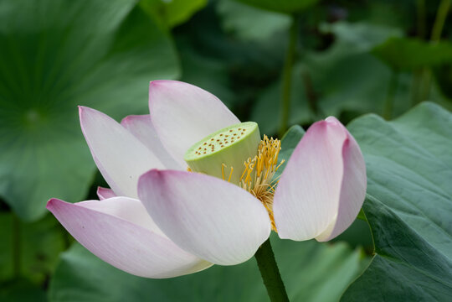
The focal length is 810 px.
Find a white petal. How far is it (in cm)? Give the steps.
Position in the image: (124, 237)
Edge pixels: (48, 200), (206, 268)
Span in the image = √((206 − 48)² + (268 − 200)²) = 172 px
True span ≈ 8.8 cm
Distance from the camera = focal length × true span ÷ span in the image = 810 × 8.8 ÷ 172 = 41.4 cm
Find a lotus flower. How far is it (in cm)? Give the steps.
Position in the image: (205, 204)
Edge pixels: (49, 201), (363, 181)
Span in the image = √((363 − 49)² + (201 − 181)²) = 315 px
True span ≈ 16.0 cm
Distance from the camera = focal length × true span ÷ span in the image = 810 × 16.0 ÷ 315 = 41.1 cm
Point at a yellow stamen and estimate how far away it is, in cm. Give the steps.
Position in the image: (260, 174)
Edge pixels: (264, 135), (271, 227)
Span in the image = √((271 − 264)² + (227 − 135)²) = 92 px
True span ≈ 5.5 cm
Distance from the camera = focal length × true span ÷ span in the image = 810 × 5.5 ÷ 92 = 48.4 cm
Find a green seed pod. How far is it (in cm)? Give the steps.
Position in the image: (225, 151)
Edge pixels: (190, 168), (259, 134)
Span in the image = √((259 − 190)² + (168 − 134)²) = 77 px
True span ≈ 4.4 cm
Distance from the camera = focal length × true span ÷ span in the image = 810 × 4.4 ÷ 77 = 46.3 cm
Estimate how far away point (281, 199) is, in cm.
40.5
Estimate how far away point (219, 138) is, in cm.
47.2
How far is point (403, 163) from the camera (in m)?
0.582
